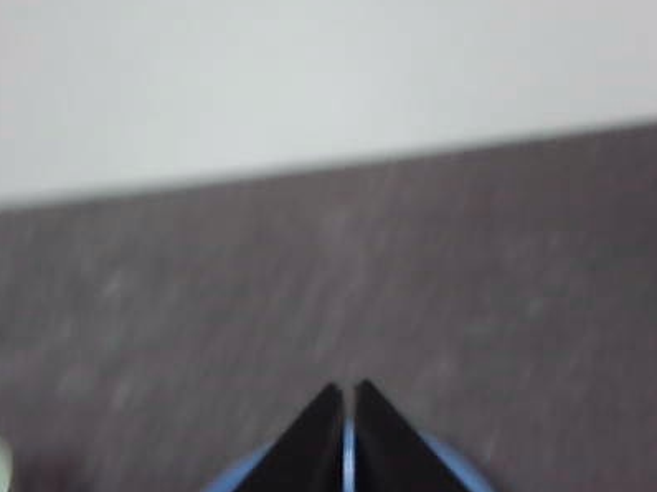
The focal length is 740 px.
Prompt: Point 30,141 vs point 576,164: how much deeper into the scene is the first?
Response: 20.8 centimetres.

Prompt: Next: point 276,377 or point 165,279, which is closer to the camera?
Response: Point 276,377.

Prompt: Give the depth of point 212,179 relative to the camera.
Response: 89.3 centimetres.

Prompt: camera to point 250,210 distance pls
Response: 80.4 centimetres.

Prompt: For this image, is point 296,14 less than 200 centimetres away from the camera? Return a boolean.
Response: True

